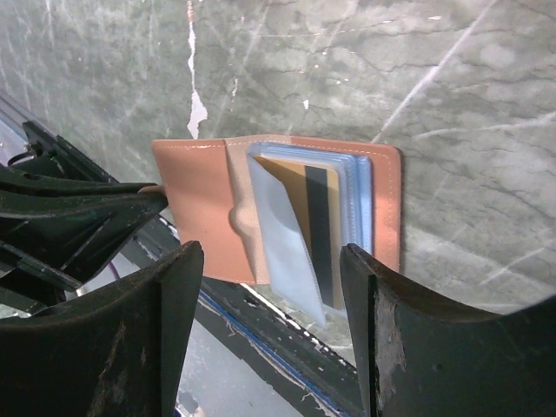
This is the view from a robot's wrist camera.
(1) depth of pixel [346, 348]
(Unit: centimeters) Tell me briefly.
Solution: Roughly 23.2 cm from the viewpoint.
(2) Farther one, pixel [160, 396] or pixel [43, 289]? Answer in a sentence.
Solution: That's pixel [43, 289].
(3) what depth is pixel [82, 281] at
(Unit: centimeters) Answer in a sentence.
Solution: It's 22.6 cm away.
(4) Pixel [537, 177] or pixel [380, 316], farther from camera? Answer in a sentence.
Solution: I'd go with pixel [537, 177].
